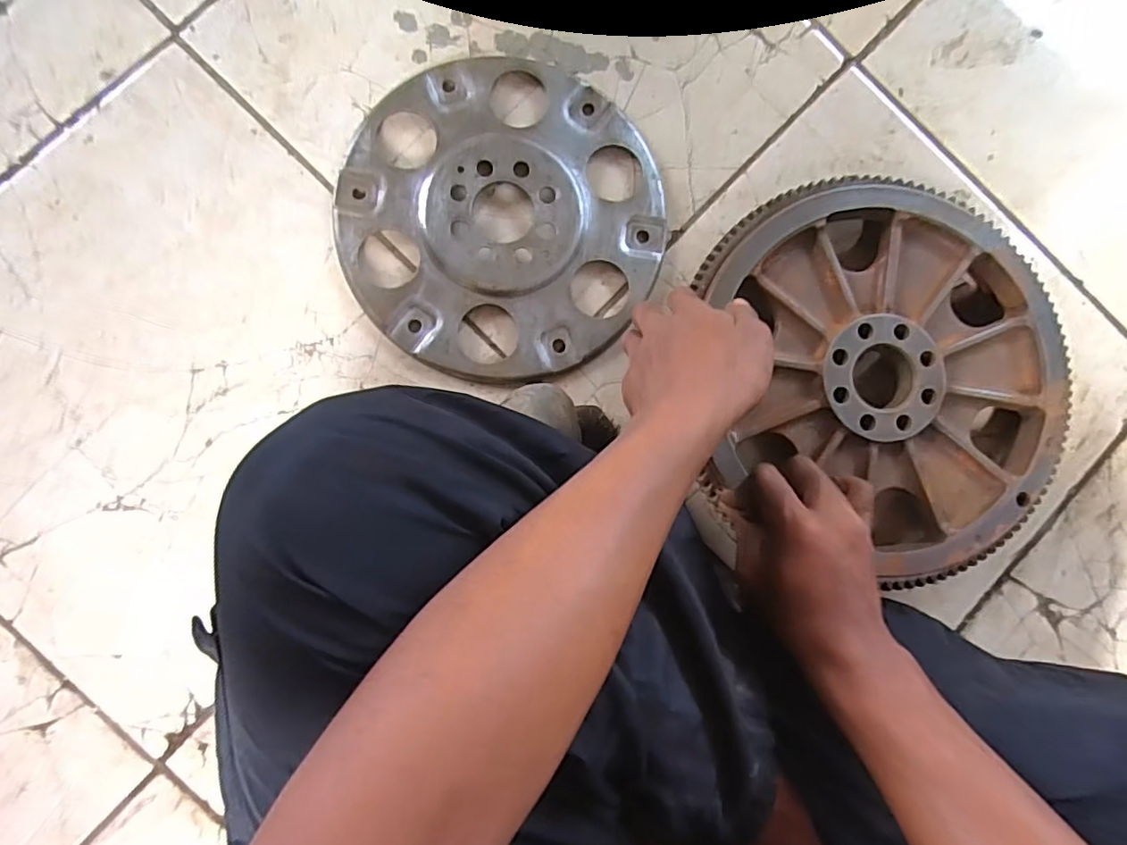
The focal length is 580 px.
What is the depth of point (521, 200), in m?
0.463
